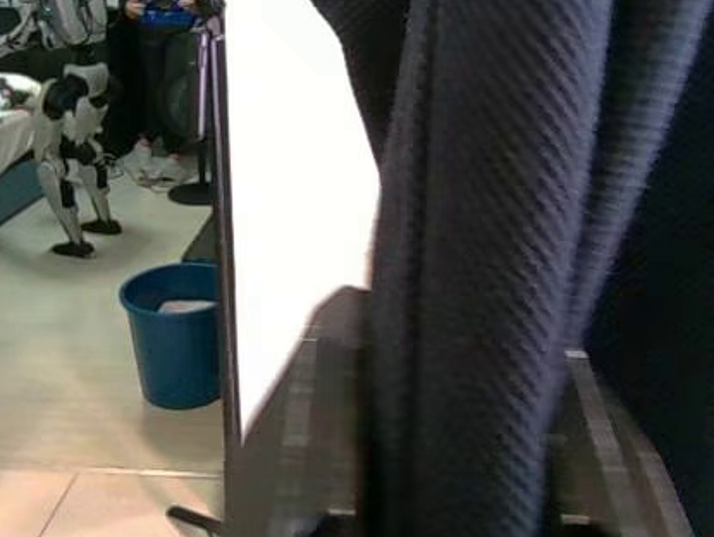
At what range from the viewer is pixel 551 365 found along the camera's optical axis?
0.064 m

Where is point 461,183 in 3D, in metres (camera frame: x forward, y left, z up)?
(0.062, -0.009, 0.008)

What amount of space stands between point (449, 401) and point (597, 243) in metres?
0.023

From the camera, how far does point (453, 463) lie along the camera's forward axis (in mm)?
65

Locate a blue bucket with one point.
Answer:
(179, 333)

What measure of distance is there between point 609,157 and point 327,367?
0.037m

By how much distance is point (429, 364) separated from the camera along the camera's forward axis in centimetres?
6.5

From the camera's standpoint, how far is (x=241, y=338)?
109.8cm

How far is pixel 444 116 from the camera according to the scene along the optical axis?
63mm

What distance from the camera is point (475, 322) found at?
62 mm

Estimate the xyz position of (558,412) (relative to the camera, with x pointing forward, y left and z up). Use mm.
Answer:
(71, -20, -14)

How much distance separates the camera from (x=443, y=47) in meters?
0.063

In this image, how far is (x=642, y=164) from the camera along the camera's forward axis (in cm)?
6.9
